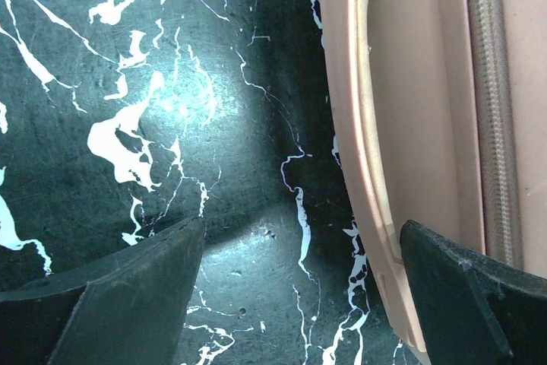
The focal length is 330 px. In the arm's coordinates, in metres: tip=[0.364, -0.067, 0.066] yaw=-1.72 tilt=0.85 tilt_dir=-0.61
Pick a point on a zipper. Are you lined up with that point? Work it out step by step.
Zipper: pixel (500, 198)
Going straight down, the gripper lands at: (261, 204)
Gap right in the image ≈ 0.052 m
Gap up in the image ≈ 0.018 m
Image right, in the arm's axes = (cos(yaw), sin(yaw)) = (cos(-1.72), sin(-1.72)) = (-0.149, -0.989)
Image up, in the arm's axes = (-sin(yaw), cos(yaw)) = (0.989, -0.149)
Move = gap right × image right + gap up × image up = 0.052 × (-0.149, -0.989) + 0.018 × (0.989, -0.149) = (0.010, -0.054) m
Goal = tip + move = (0.364, -0.067) + (0.010, -0.054) = (0.374, -0.121) m
Length of the move = √(0.010² + (-0.054)²) = 0.055 m
Lined up (within 0.02 m)? 0.055 ≥ 0.02, so no
